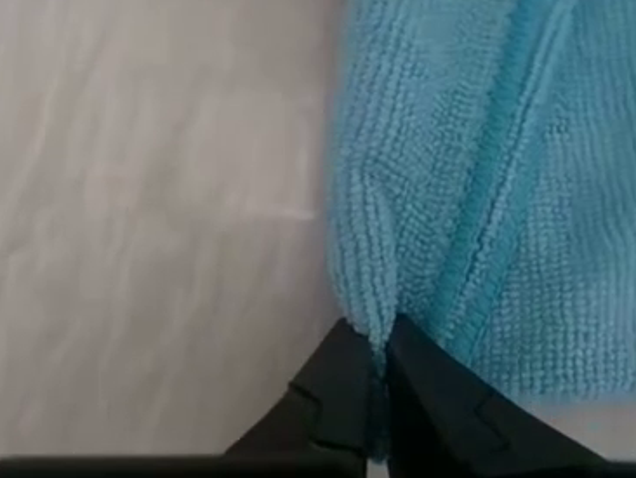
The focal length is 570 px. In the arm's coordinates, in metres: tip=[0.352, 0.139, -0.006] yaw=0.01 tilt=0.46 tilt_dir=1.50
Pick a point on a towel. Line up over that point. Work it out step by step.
Towel: at (607, 145)
Going straight down, the gripper lands at: (375, 334)
Error right in the picture ≈ 0.050 m
Error up in the picture ≈ 0.039 m
Picture right, in the arm's axes = (cos(yaw), sin(yaw)) = (cos(0.01), sin(0.01)) = (1.000, 0.010)
Picture up, in the arm's axes = (-sin(yaw), cos(yaw)) = (-0.010, 1.000)
Move = error right × picture right + error up × picture up = 0.050 × (1.000, 0.010) + 0.039 × (-0.010, 1.000) = (0.050, 0.040) m
Goal = tip + move = (0.352, 0.139) + (0.050, 0.040) = (0.402, 0.179) m
Distance to move = √(0.050² + 0.040²) = 0.064 m
Lined up before the move (within 0.02 m)? 0.064 ≥ 0.02, so no
